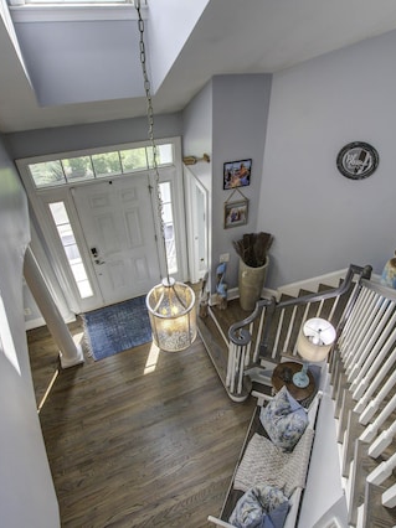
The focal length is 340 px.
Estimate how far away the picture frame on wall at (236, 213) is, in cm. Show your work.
Endpoints: (236, 199), (236, 227)
Real span ≈ 33.0 cm
Apparent span = 227 - 199 = 28 px
Depth = focal length · real span / apparent span = 340 · 33.0 / 28 = 400.7 cm
